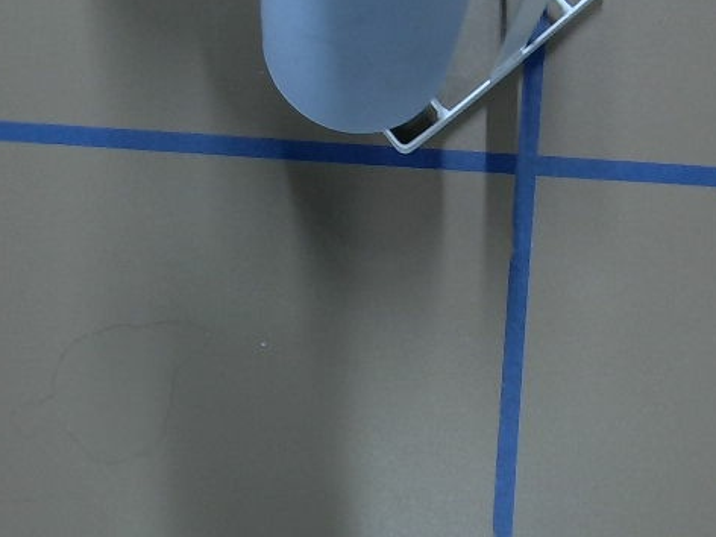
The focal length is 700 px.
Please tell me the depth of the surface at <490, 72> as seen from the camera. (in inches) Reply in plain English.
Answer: Looking through the camera, the surface at <490, 72> is about 13.6 inches away.
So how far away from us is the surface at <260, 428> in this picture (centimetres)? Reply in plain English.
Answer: The depth of the surface at <260, 428> is 35.1 centimetres.
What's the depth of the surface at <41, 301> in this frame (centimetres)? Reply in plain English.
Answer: Measured from the camera, the surface at <41, 301> is 35.5 centimetres away.
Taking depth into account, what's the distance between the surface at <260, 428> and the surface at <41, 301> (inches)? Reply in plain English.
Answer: Between the surface at <260, 428> and the surface at <41, 301>, the distance is 4.9 inches.
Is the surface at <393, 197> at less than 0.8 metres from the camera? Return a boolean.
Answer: True
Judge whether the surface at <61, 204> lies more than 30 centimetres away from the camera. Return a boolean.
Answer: True
